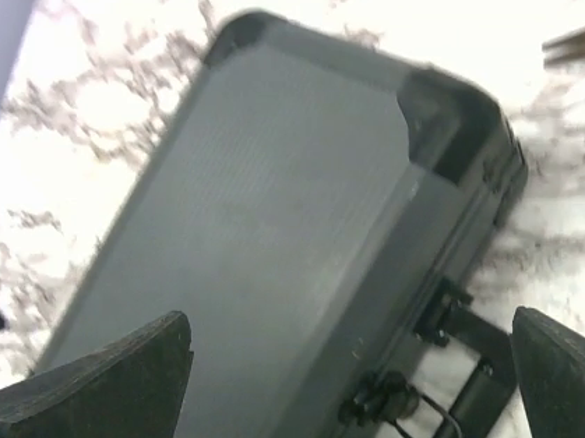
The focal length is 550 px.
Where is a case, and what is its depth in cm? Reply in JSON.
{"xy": [285, 264], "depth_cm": 28.6}
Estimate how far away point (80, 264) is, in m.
0.522
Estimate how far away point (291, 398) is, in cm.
26.5
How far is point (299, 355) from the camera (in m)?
0.269
